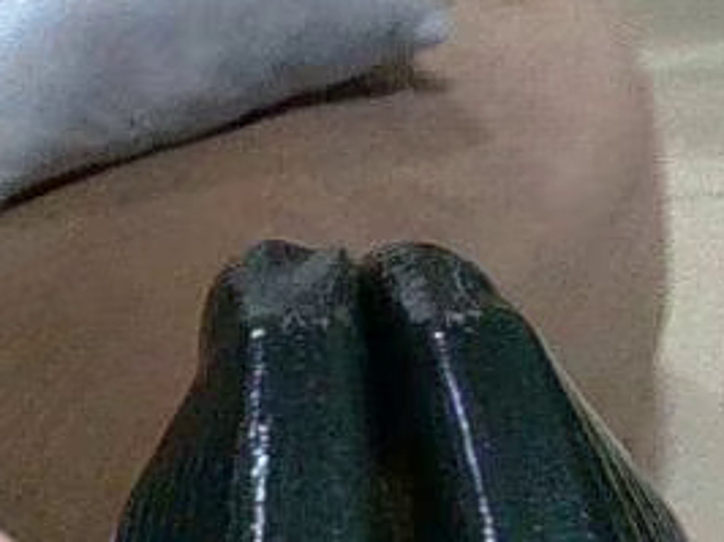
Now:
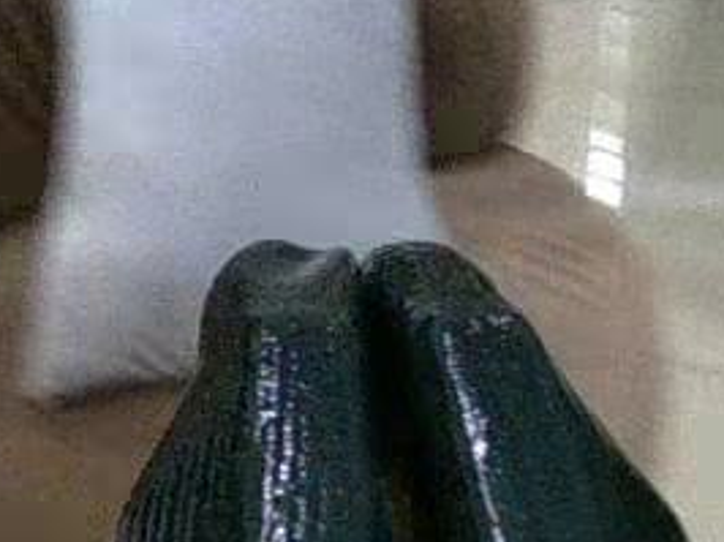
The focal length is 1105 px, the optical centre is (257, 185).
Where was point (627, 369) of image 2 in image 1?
[603, 75]
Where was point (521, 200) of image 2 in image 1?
out of view
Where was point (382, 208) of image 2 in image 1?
out of view
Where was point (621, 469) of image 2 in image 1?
on the gripper
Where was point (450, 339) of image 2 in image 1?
on the gripper
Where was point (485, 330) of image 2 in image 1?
on the gripper
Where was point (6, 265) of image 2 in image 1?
out of view
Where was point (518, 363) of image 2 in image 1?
on the gripper
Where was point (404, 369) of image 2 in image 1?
on the gripper
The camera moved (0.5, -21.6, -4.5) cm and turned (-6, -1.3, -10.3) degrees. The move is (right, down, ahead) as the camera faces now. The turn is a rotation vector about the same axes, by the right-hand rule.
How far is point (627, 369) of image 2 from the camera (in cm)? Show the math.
Same point in image 1: (603, 75)
Lens distortion: small
Corrected for the turn = (603, 75) rotated by (6, 1.3, 10.3) degrees = (660, 24)
Shift in y = 24 - 369 = -345 px
Pixels from centre = 24 - 185 = -161 px
Depth = (focal length * move down - pixels from centre * move ahead) / shift = (1105 * (-21.6) - (-161) * (-4.5)) / (-345) = (-23868 - 724.5) / (-345) = -24592.5 / (-345) = 71.3 cm
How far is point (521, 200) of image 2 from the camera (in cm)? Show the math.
Same point in image 1: out of view, so can't triangulate
Depth by eye ≈ 84.1 cm
